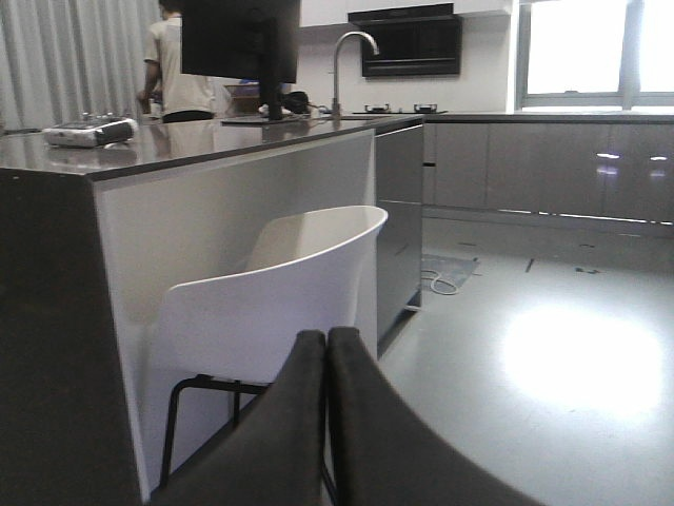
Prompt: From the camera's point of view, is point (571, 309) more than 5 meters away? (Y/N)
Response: N

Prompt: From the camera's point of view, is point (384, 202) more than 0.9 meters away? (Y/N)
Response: Y

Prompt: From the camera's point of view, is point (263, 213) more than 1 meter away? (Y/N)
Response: Y

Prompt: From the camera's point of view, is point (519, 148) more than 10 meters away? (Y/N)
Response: N

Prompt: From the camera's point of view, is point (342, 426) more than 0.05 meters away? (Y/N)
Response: Y

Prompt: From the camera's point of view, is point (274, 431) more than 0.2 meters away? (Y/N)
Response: N

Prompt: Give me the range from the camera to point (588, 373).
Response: approximately 2.00 meters

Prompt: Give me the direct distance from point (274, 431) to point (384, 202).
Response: approximately 1.94 meters

